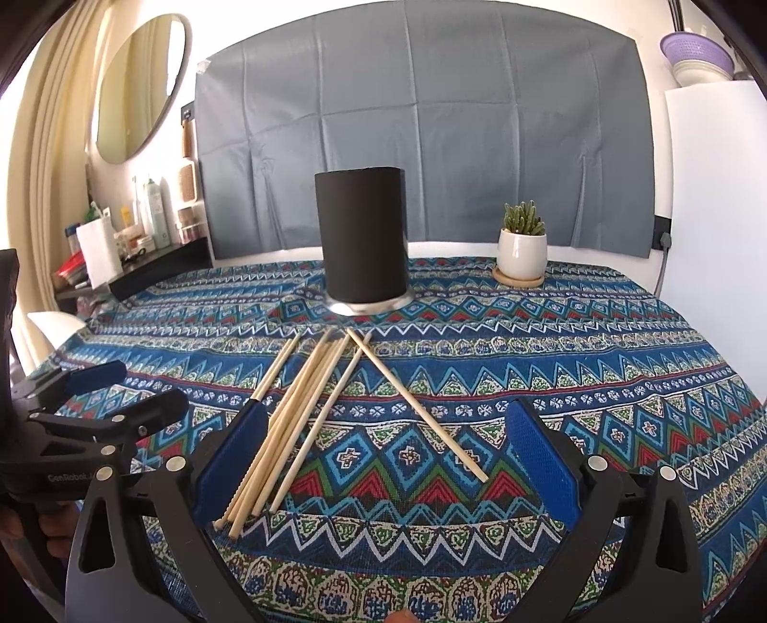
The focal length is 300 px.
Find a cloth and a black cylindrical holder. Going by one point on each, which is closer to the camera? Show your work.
Cloth: pixel (382, 524), depth ≈ 12.1 cm
Black cylindrical holder: pixel (360, 204), depth ≈ 29.2 cm
Depths: 12.1 < 29.2
Answer: cloth
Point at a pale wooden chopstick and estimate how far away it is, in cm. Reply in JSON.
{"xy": [400, 388], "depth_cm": 21.1}
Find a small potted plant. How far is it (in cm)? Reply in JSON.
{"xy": [523, 249], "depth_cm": 37.1}
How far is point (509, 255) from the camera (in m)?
0.389
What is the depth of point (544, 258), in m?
0.374
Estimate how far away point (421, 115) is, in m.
0.494
